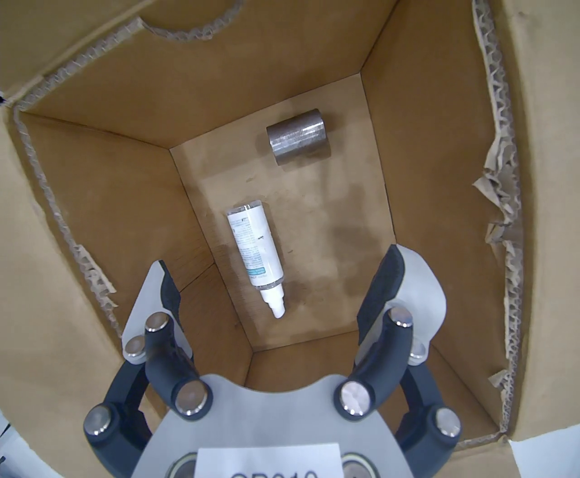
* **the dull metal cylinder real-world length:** 5.3 cm
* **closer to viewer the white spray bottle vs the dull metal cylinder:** the dull metal cylinder
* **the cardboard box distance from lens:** 15.9 cm
